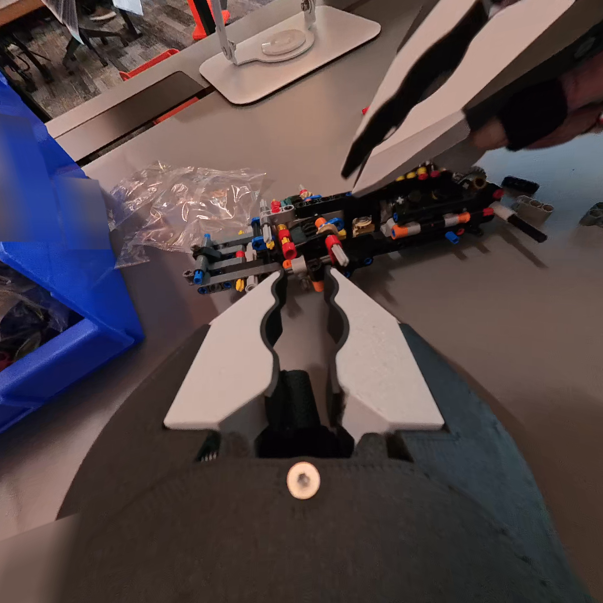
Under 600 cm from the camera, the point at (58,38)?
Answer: Yep.
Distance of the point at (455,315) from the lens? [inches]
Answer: 6.5 in.
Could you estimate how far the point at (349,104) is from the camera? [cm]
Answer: 28.4 cm.
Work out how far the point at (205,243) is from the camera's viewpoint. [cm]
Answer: 17.8 cm.
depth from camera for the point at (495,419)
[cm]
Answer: 6.3 cm.
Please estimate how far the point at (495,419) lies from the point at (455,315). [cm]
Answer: 11.6 cm.
